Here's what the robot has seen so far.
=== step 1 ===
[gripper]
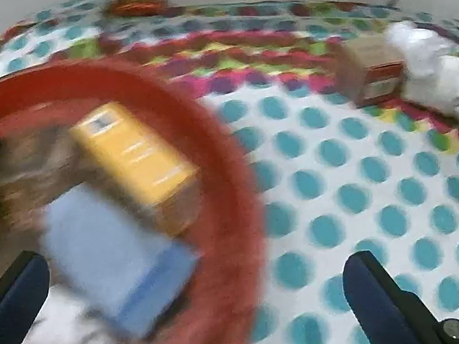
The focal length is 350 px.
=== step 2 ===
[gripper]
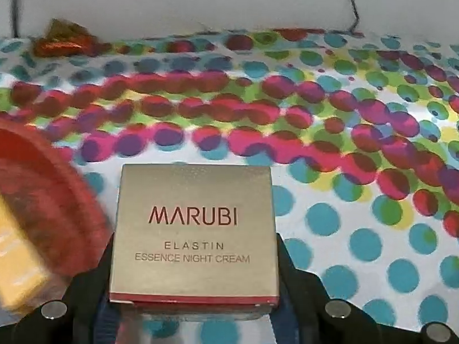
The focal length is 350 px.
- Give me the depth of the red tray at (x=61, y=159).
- 22.0 cm
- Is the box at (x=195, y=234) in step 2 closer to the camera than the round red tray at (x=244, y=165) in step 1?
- yes
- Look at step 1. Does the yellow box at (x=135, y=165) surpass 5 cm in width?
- no
